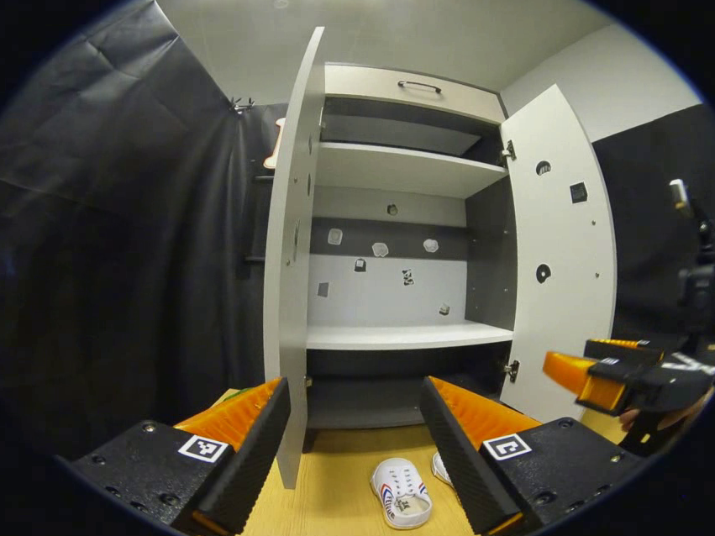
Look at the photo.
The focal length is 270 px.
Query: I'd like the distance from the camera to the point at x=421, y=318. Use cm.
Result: That's 76.0 centimeters.
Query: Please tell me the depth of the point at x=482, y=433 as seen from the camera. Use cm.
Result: The camera is 8.1 centimeters from the point at x=482, y=433.
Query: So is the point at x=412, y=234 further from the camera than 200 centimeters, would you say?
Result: No
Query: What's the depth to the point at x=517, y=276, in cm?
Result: It's about 52.4 centimeters away.
